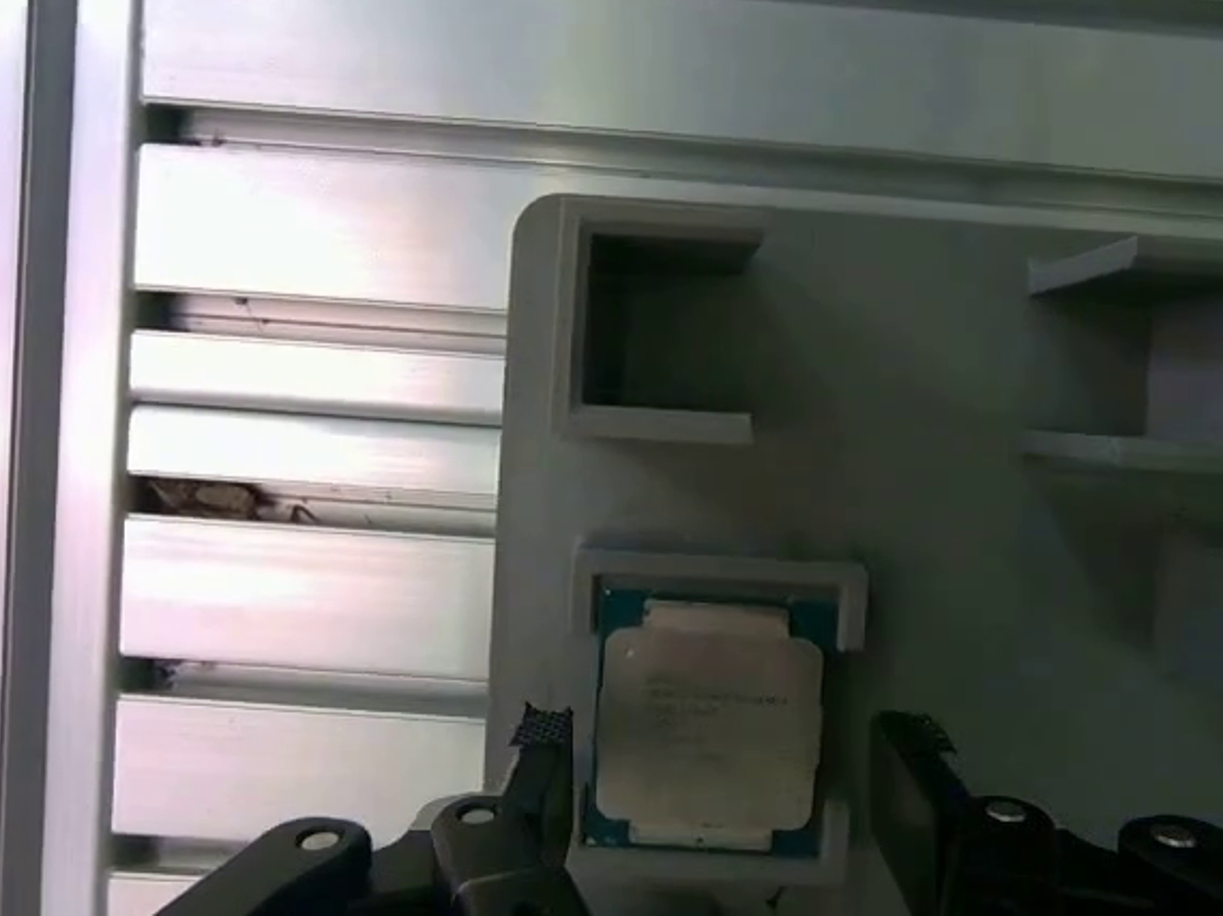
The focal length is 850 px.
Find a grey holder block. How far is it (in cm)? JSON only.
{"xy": [1172, 348], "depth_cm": 16.8}
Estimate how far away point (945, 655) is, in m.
0.178
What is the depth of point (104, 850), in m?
0.184
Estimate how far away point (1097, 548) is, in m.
0.178
